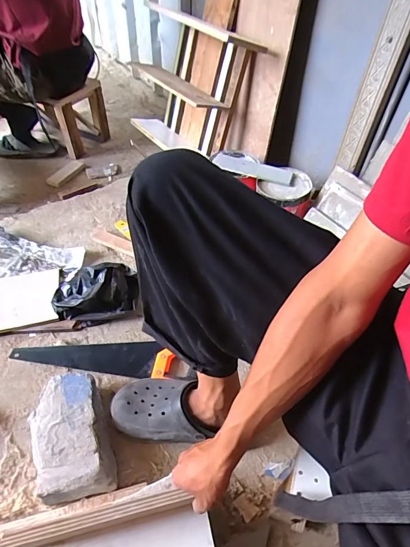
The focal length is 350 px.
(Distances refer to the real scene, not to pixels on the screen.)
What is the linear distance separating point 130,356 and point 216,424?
25.5 cm

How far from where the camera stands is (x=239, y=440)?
16.00 inches

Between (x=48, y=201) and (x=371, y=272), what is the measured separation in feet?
3.541

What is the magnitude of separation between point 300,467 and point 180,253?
0.323 metres

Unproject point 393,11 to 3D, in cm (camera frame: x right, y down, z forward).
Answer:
(39.5, -54.6, 74.1)

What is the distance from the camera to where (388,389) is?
1.155 feet

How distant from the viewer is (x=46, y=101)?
4.047ft

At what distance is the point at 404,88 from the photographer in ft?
2.624

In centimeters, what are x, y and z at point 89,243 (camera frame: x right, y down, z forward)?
(-33.0, -8.4, 102.6)

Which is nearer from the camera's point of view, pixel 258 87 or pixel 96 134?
pixel 258 87

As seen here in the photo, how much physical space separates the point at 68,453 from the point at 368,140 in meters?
0.963

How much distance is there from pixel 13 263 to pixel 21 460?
1.706 ft

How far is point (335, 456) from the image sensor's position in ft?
1.195

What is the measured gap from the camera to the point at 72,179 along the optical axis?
4.182 feet

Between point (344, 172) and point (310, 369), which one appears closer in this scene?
point (310, 369)

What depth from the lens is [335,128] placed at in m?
1.079

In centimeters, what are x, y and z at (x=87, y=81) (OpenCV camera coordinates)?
(-43.9, -71.8, 137.5)

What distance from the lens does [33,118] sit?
1.317 metres

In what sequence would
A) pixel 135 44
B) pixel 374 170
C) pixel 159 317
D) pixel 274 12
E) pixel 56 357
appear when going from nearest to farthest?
1. pixel 159 317
2. pixel 56 357
3. pixel 374 170
4. pixel 274 12
5. pixel 135 44

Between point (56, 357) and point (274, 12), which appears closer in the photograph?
point (56, 357)

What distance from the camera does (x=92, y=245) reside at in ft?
3.348

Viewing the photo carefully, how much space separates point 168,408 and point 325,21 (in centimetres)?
104.7

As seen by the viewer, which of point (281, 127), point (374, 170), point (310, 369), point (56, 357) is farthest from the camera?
point (281, 127)
